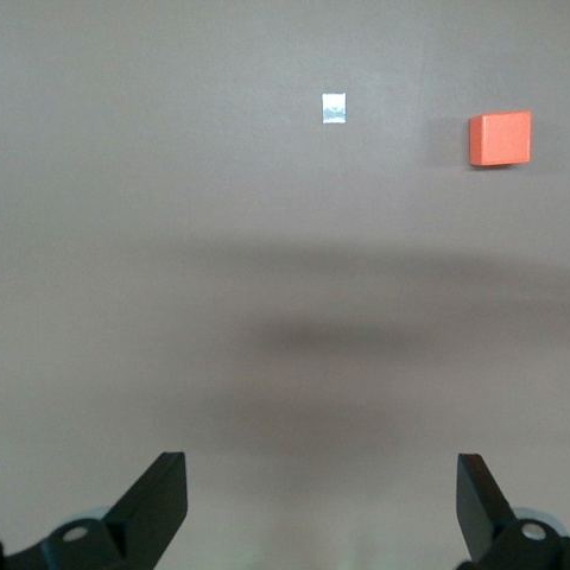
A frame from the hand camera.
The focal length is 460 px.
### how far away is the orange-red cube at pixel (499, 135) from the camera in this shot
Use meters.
Estimated at 0.461 meters.

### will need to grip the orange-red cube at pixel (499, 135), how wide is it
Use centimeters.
About 5.8 centimeters, judging by the image.

